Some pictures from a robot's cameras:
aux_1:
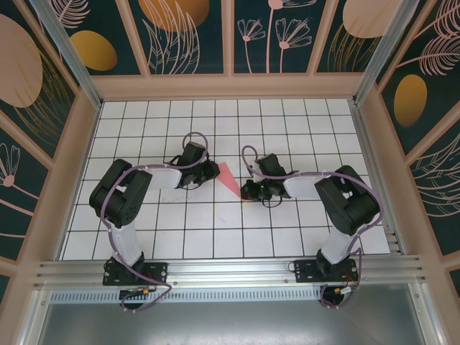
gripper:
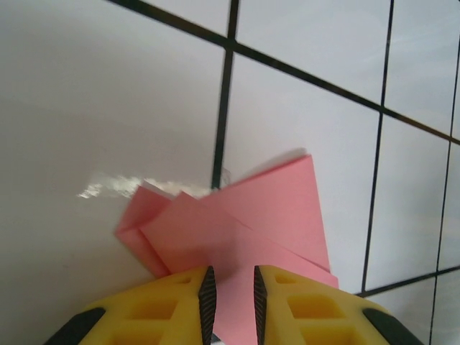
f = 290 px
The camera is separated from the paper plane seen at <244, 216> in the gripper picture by 10.2 cm.
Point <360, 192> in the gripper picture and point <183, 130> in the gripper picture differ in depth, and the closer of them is point <183, 130> in the gripper picture.
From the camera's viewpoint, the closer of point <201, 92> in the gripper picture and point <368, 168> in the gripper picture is point <201, 92> in the gripper picture.
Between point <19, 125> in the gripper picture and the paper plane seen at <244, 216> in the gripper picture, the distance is 7.1 cm.
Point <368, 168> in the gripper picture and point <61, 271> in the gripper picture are 14.0 cm apart.
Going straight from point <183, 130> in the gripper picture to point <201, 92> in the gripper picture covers 1.4 cm.
